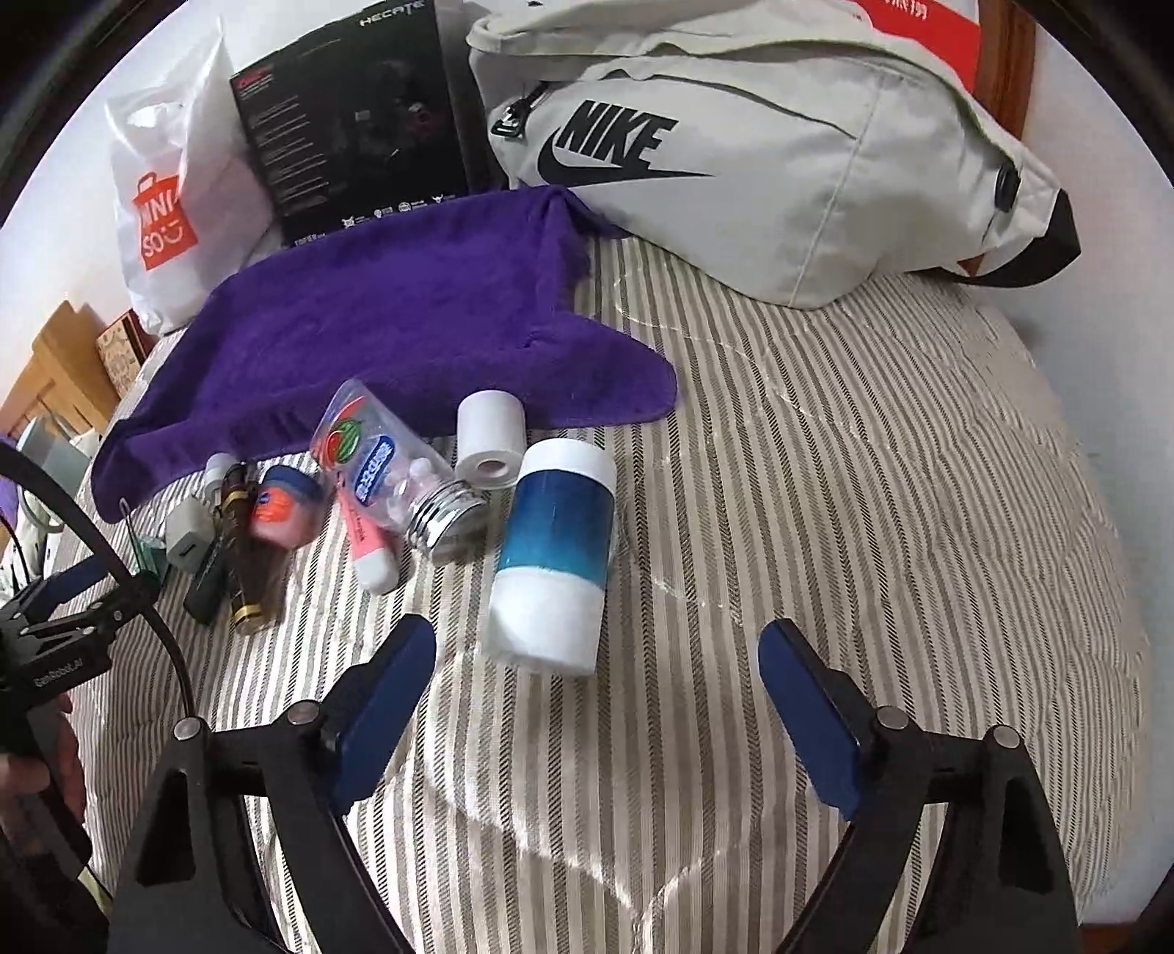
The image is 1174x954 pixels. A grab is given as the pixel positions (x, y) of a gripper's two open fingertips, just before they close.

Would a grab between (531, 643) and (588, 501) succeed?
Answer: No

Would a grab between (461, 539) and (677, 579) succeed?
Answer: No

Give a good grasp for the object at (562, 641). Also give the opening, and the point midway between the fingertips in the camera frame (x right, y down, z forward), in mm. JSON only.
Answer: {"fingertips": [[484, 560], [643, 575]], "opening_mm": 57, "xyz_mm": [-12, 24, 157]}

